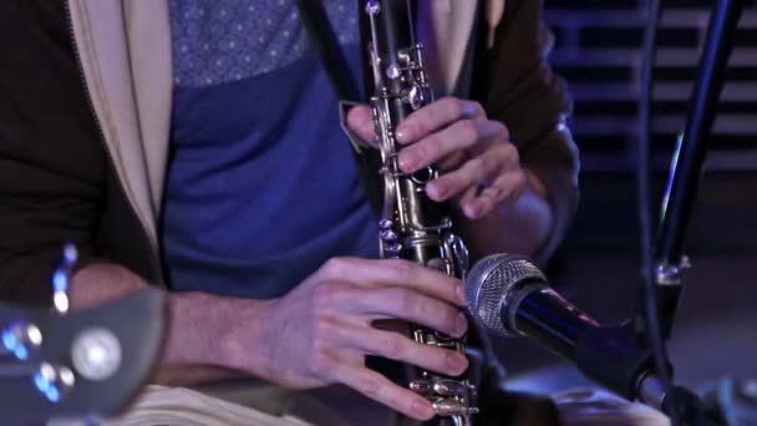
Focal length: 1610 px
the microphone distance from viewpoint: 101cm.
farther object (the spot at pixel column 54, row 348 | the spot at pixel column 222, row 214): The spot at pixel column 222, row 214.
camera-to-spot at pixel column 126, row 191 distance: 141cm.
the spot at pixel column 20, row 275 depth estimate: 137cm.
